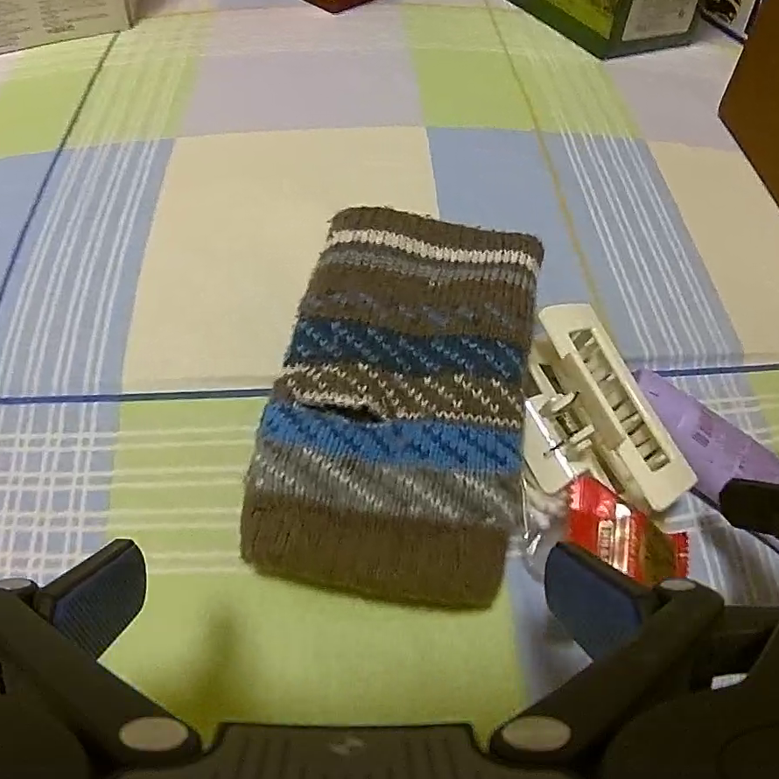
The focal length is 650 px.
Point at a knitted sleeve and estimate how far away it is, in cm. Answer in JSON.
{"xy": [399, 412], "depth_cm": 21.6}
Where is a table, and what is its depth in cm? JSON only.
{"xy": [277, 123], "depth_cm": 35.5}
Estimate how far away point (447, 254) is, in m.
0.240
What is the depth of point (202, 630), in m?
0.212
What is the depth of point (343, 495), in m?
0.206
